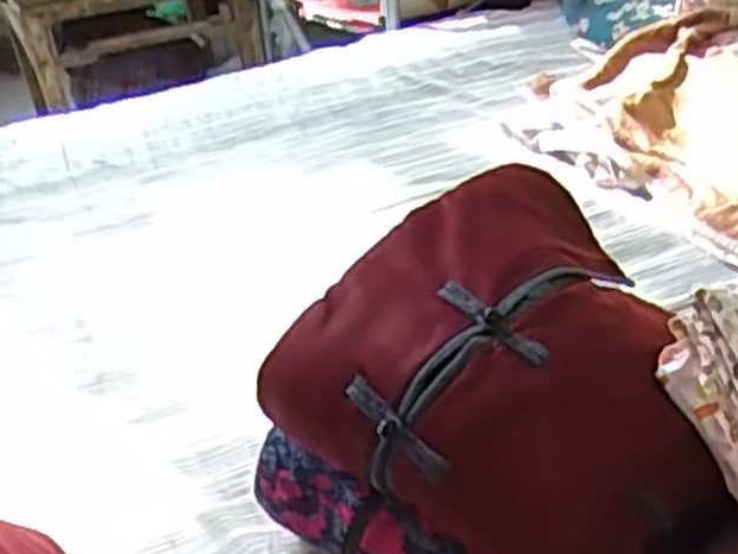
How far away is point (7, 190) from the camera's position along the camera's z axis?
1276mm

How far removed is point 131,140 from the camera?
4.369 feet

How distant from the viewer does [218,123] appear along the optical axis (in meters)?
1.365

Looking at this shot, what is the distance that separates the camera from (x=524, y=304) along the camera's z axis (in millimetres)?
593

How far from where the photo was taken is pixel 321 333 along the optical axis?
633 millimetres

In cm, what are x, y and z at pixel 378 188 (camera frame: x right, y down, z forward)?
(1.4, -11.9, 126.6)

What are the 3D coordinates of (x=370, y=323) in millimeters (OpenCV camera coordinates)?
(1, 31, 613)

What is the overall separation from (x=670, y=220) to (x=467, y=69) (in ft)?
1.558

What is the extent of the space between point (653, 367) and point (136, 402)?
0.524 m

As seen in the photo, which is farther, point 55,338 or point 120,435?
point 55,338

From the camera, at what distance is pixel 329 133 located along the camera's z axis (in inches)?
52.29

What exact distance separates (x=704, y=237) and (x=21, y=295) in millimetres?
765

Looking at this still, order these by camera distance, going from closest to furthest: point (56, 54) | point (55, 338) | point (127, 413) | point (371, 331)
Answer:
point (371, 331) < point (127, 413) < point (55, 338) < point (56, 54)

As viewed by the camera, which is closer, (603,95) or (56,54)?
(603,95)

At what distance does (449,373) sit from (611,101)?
0.729 meters

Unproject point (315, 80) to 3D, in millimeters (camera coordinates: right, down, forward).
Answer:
(-80, -301, 1449)

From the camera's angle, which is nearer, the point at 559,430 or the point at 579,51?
the point at 559,430

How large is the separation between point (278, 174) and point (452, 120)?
25.5cm

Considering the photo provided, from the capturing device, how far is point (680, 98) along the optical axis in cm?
118.8

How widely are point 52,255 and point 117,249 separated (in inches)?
4.00

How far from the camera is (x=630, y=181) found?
1.111m

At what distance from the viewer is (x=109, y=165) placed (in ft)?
4.213

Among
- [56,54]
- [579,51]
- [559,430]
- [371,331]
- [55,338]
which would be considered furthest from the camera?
[56,54]
